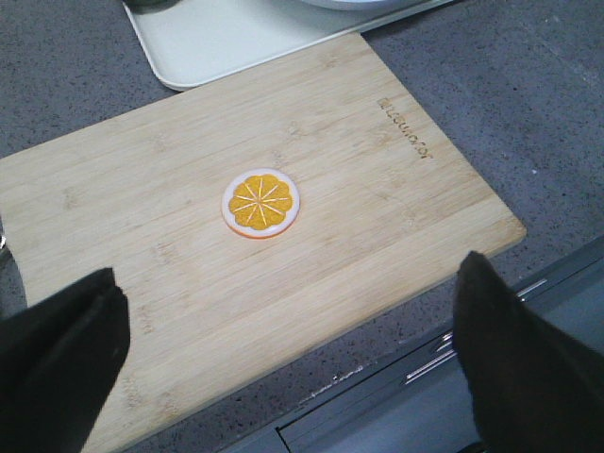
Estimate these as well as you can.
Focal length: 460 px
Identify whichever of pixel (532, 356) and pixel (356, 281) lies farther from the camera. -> pixel (356, 281)
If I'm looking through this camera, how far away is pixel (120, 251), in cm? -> 32.1
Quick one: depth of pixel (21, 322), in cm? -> 7.2
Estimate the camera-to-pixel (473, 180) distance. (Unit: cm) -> 34.1
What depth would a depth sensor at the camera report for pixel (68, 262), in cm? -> 31.7
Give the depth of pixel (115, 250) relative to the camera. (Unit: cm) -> 32.2
